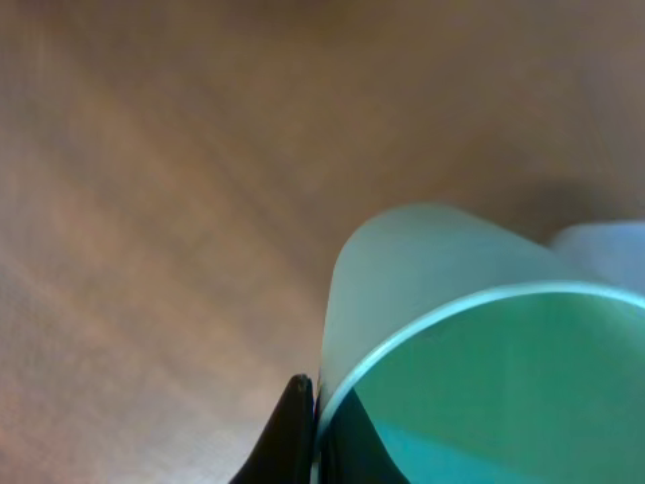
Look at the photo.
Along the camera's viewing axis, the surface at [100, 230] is 0.242 meters out.
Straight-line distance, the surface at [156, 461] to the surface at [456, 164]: 0.275 meters.
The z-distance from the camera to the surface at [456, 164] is 0.306 meters.
